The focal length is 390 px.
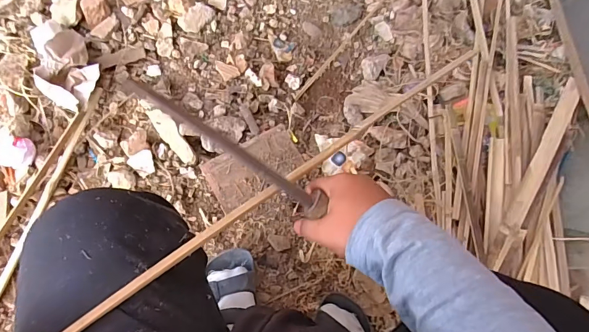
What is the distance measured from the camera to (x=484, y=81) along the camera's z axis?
89.2cm

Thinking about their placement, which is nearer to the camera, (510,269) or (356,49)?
(510,269)

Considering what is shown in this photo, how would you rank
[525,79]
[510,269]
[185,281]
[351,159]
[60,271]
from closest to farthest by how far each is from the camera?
[60,271] → [185,281] → [510,269] → [351,159] → [525,79]

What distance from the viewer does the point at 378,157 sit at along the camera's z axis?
0.83m

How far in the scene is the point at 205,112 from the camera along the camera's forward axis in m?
0.82

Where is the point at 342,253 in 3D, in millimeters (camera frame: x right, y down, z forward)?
(44, 82, 368)

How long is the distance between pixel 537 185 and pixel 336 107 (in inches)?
16.13

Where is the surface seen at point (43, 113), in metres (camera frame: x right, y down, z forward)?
(-0.526, -0.111, 0.763)

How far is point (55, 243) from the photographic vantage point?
12.89 inches

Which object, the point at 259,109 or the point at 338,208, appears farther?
the point at 259,109

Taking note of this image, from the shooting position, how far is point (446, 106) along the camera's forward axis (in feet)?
2.77

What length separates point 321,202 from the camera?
394mm

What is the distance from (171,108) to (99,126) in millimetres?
502

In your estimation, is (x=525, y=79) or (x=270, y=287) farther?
(x=525, y=79)

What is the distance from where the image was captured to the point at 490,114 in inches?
34.24

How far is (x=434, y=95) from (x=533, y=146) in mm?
206

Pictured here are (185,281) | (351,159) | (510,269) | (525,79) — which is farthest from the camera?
(525,79)

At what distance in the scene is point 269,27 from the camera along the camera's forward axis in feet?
3.17

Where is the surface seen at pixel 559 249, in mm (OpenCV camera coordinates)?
(467, 152, 751)

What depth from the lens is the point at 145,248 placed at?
0.35m

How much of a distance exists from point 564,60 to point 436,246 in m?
0.79

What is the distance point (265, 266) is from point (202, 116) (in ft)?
1.11

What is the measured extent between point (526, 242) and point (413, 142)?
0.885 feet
